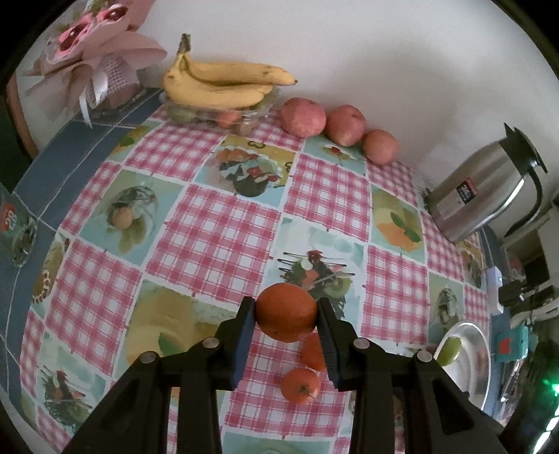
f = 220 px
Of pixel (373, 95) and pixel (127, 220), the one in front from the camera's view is pixel (127, 220).
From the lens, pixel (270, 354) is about 7.6 inches away.
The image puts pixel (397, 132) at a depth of 13.9 inches.
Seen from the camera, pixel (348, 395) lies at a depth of 7.4 inches.
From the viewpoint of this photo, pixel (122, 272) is 7.2 inches away.
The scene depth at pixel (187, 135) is 11.1 inches.
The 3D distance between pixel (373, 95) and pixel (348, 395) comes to 18.6 inches.
